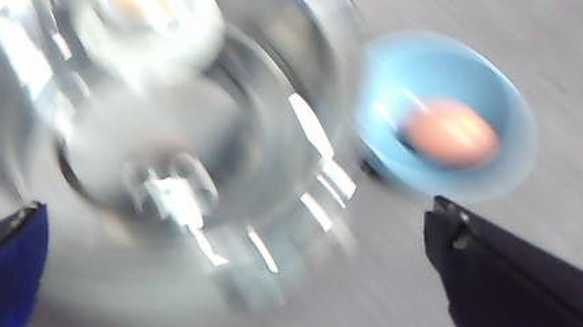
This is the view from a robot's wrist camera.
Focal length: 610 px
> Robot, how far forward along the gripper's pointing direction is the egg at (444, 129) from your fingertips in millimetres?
280 mm
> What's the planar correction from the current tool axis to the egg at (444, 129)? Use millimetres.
Right by 143 mm, down by 101 mm
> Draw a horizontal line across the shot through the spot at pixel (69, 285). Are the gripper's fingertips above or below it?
Above
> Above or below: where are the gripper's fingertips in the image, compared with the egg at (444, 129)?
Below
